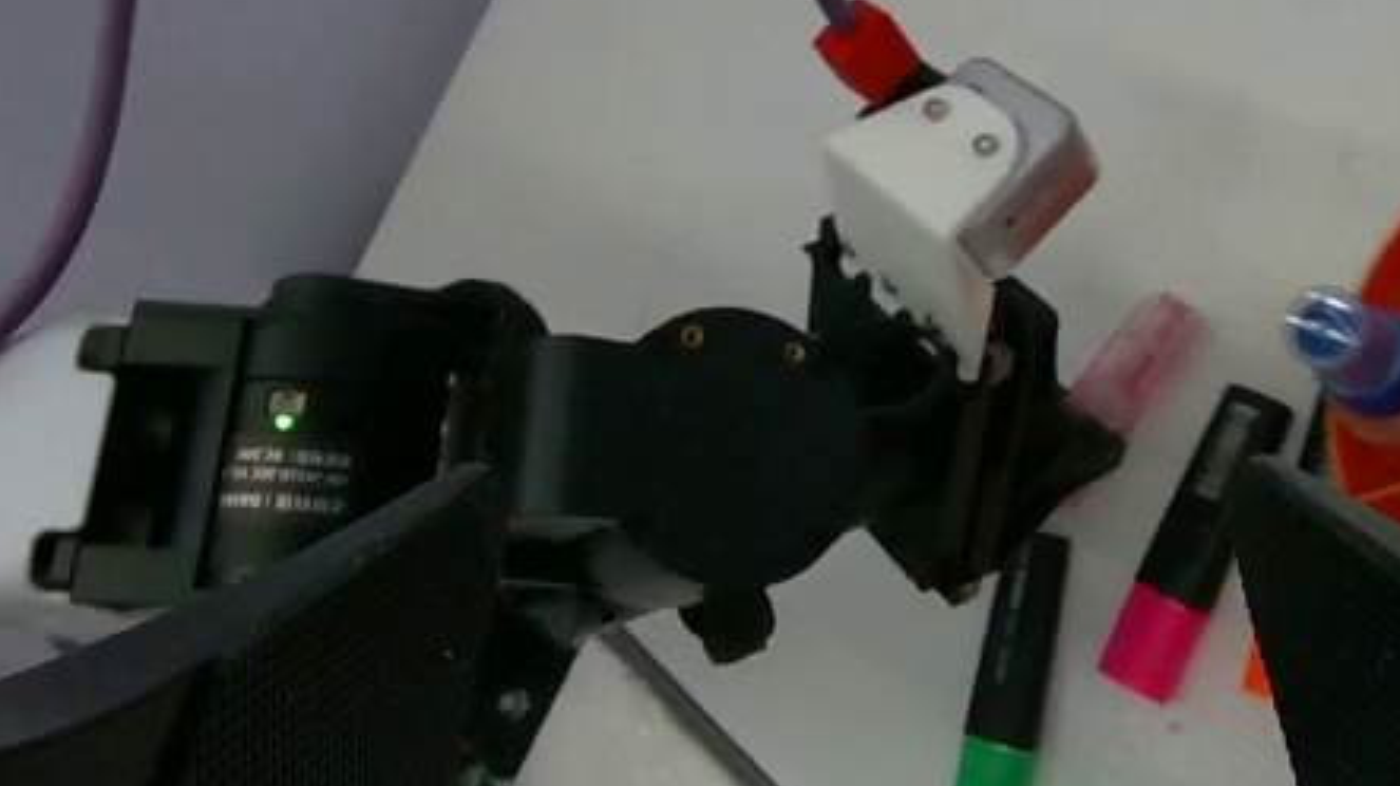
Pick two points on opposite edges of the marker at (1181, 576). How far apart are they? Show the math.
Physical size ~ 10.2 cm
Endpoints: (1132, 688), (1260, 398)
Size in pixels = sqrt((1260 - 1132)**2 + (688 - 398)**2) = 317 px
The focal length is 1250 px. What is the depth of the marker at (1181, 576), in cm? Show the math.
Distance from the camera = focal length * physical size / size in pixels = 1250 * 10.2 / 317 = 40.2 cm
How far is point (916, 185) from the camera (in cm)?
29.8
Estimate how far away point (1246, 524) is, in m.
0.144
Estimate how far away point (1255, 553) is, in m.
0.140
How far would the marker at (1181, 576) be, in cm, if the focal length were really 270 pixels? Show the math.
Distance from the camera = focal length * physical size / size in pixels = 270 * 10.2 / 317 = 8.7 cm
